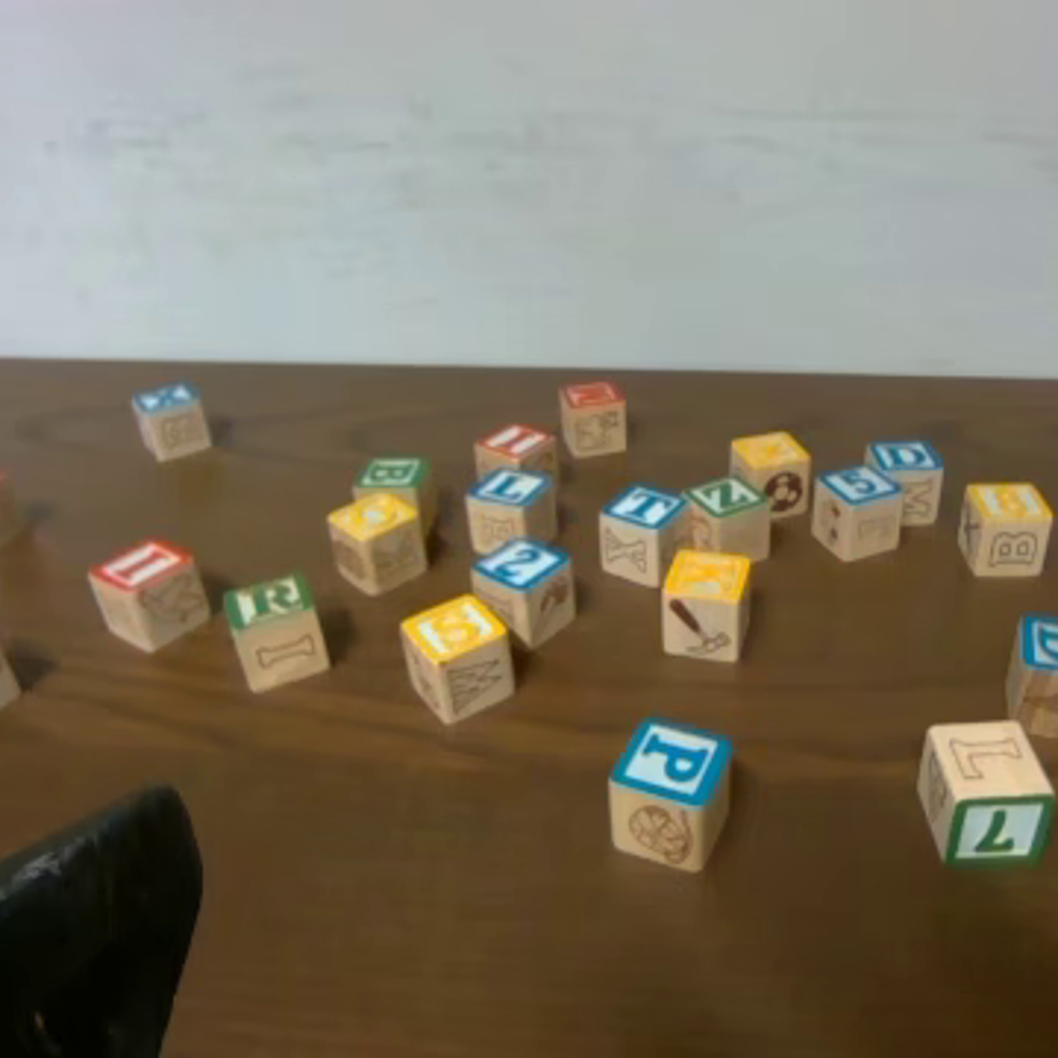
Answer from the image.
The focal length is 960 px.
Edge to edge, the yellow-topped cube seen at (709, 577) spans 33 millimeters.
